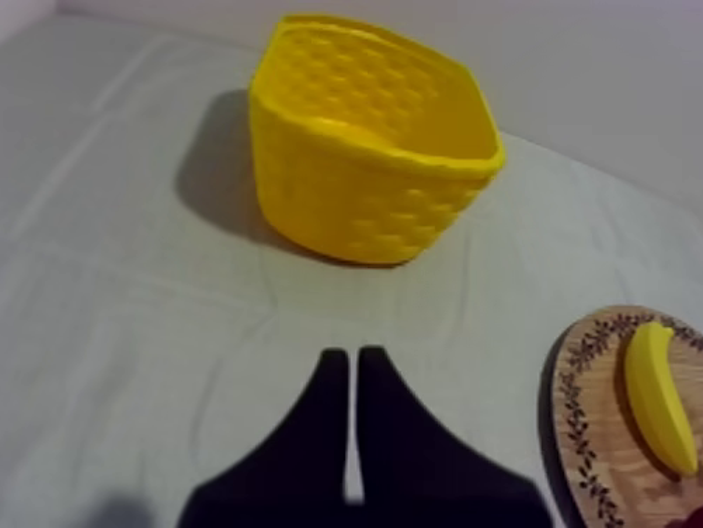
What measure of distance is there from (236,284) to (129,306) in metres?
0.079

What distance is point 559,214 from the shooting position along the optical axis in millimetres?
594

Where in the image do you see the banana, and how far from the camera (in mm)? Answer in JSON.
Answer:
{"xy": [660, 402], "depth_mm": 362}

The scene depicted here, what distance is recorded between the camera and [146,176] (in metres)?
0.437

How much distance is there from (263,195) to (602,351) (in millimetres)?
309

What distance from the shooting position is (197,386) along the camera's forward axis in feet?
1.018

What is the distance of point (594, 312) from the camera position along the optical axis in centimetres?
48.0

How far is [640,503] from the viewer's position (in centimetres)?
32.7

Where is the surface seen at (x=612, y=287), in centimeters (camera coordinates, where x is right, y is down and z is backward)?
(27.3, 2.4, -52.2)

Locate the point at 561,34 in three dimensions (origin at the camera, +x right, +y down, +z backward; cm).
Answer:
(26.3, -28.7, -59.9)

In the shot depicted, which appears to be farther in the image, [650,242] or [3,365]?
[650,242]

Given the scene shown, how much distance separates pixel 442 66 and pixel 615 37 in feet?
0.928

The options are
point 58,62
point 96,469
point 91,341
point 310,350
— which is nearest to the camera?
point 96,469

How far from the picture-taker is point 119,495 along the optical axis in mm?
245

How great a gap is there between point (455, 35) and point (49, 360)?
0.562 m

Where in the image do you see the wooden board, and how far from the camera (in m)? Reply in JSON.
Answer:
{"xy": [588, 381], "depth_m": 0.396}

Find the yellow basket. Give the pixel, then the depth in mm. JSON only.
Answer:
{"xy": [365, 169], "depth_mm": 346}

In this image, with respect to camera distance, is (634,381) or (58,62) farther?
(58,62)

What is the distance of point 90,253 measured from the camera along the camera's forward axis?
359mm

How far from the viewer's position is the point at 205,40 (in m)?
0.639
